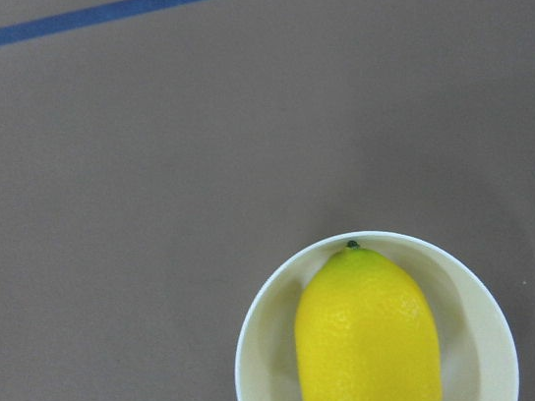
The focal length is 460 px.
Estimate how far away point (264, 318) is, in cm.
20.7
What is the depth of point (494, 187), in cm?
24.1
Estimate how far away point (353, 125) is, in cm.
24.5
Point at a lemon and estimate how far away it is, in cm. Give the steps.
Position in the image: (365, 327)
Endpoints: (295, 323), (434, 323)
Span in pixels = 434 - 295 = 139 px
Actual span ≈ 5.9 cm
Distance = focal length × actual span / span in pixels = 460 × 5.9 / 139 = 19.5 cm
